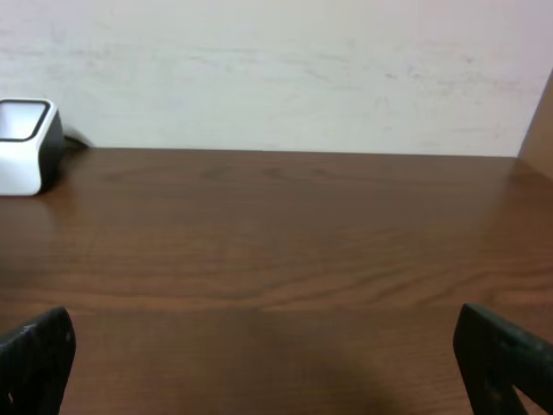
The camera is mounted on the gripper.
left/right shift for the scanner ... 282 mm left
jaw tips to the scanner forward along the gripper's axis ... 327 mm
